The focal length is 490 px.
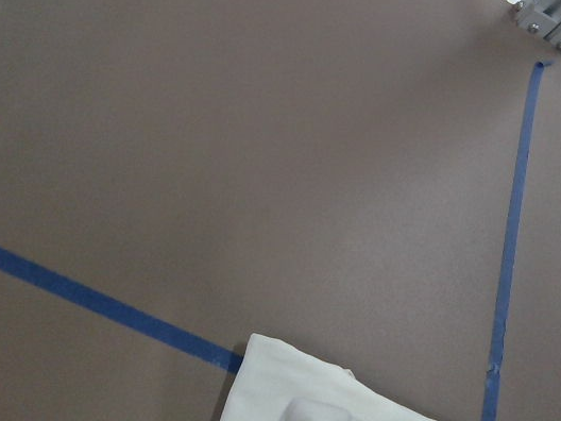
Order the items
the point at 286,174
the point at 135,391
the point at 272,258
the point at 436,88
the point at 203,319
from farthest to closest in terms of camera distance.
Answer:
1. the point at 436,88
2. the point at 286,174
3. the point at 272,258
4. the point at 203,319
5. the point at 135,391

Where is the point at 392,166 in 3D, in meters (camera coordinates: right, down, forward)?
(0.081, -0.032, 0.354)

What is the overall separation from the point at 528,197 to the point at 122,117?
0.30 metres

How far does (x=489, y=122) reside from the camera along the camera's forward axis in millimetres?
399

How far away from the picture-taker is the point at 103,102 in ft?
1.02

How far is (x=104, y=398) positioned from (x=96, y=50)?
8.39 inches

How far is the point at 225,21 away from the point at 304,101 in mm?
84

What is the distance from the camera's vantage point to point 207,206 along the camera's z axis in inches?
11.91

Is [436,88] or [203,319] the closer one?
[203,319]

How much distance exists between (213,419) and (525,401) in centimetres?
19.7

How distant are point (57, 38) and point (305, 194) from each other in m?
0.19

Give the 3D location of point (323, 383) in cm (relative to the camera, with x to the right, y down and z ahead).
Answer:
(2.4, 9.7, 27.8)

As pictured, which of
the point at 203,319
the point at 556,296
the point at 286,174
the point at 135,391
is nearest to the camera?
the point at 135,391

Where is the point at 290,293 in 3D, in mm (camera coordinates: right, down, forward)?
(6, 50, 295)

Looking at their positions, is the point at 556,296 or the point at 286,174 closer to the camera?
the point at 286,174

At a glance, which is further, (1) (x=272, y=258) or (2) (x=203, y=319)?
(1) (x=272, y=258)

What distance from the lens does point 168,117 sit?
319 millimetres

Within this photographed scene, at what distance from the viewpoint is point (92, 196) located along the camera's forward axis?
0.937ft

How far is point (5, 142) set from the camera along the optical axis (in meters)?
0.28

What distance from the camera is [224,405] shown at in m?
0.26

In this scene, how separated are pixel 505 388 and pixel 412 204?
0.13 metres

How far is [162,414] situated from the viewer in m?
0.25

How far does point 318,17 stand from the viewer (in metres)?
0.39
